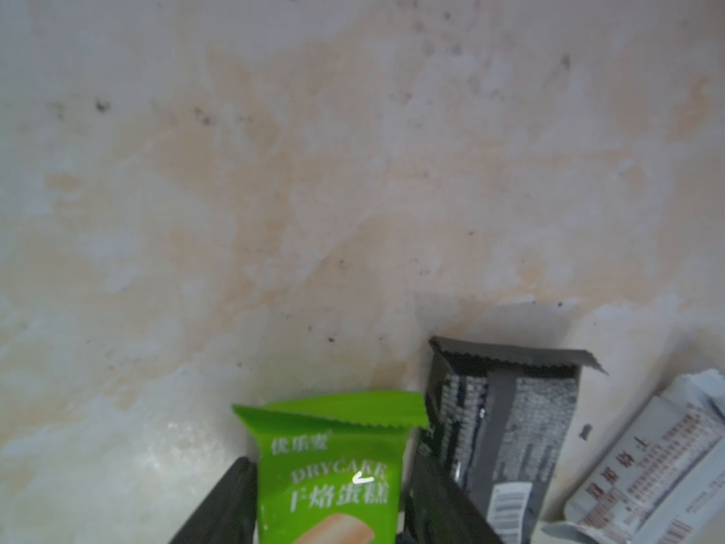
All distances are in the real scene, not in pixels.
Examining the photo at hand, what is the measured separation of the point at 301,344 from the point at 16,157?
0.248 ft

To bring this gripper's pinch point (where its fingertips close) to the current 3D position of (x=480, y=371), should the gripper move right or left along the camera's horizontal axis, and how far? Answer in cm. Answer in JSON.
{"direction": "right", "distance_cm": 4.0}

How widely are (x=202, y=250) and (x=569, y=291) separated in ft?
0.36

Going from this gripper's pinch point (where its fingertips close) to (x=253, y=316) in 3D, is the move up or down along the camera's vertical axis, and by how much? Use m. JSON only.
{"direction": "up", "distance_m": 0.043}

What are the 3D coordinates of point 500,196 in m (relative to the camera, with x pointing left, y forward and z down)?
(-0.038, 0.089, -0.019)

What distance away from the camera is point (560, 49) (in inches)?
3.26

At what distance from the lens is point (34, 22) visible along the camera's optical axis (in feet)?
0.19

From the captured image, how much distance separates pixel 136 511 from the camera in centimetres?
8.7

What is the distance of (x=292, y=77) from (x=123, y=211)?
49 millimetres

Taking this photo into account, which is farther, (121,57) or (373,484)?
(373,484)

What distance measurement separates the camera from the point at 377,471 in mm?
87

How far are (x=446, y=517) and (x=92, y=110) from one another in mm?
114

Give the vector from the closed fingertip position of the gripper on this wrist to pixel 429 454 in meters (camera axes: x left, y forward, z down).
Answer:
(-0.028, 0.003, -0.001)

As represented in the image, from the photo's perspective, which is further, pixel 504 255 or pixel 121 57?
pixel 504 255

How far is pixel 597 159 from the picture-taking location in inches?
3.65

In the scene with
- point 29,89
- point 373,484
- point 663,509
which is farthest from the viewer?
point 663,509

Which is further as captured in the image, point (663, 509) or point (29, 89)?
point (663, 509)

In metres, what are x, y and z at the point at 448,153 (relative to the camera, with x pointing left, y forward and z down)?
(-0.022, 0.082, -0.028)

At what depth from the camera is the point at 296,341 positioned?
0.280 feet

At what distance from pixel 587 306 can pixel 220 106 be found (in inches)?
4.73

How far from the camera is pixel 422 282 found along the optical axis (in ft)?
0.29

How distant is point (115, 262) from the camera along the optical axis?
7.0cm

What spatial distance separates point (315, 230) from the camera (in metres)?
0.08

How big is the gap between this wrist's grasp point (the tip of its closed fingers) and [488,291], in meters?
0.07

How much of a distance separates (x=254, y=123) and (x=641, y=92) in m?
0.10

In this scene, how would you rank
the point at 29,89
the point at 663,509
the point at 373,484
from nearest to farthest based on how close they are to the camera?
the point at 29,89, the point at 373,484, the point at 663,509

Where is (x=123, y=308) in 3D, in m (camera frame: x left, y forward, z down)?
(0.061, 0.073, 0.009)
